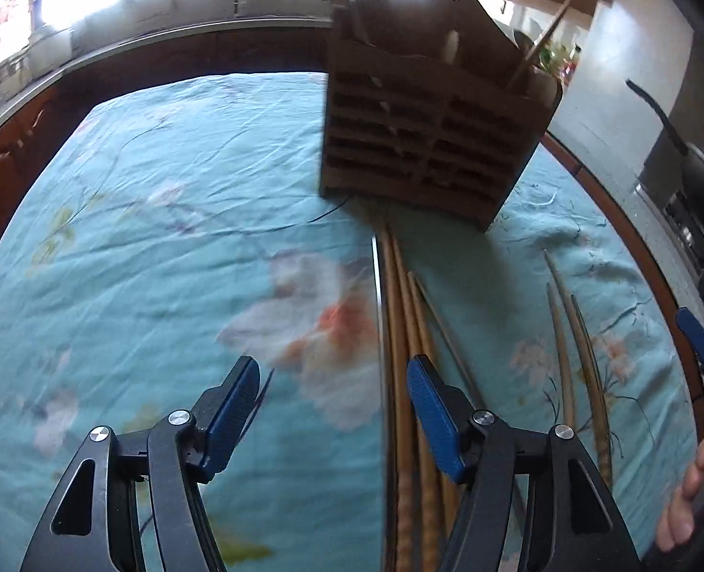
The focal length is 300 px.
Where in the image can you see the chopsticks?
(405, 353)

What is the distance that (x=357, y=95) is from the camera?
0.477ft

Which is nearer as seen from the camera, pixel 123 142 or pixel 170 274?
pixel 170 274

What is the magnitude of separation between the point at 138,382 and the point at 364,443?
0.371 ft

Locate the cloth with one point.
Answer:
(153,238)

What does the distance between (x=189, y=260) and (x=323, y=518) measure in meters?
0.155

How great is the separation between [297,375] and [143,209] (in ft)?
0.541

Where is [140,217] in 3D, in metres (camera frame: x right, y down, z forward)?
(-0.150, -0.049, 0.168)

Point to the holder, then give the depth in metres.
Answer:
(431, 138), 0.164 metres

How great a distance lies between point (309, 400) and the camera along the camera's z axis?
12.7cm

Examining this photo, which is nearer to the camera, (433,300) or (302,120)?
(433,300)

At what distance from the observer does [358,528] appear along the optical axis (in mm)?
96

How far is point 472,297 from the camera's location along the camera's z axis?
179 millimetres

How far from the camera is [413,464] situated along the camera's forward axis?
0.114 metres

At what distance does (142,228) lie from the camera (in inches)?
6.41

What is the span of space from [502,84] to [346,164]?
13.6 cm

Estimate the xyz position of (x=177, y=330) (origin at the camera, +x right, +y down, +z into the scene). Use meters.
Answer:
(-0.089, 0.023, 0.132)

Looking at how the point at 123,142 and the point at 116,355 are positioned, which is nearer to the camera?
the point at 116,355

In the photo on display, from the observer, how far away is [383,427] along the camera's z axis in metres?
0.125

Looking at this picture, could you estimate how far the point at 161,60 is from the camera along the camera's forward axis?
2.215 feet
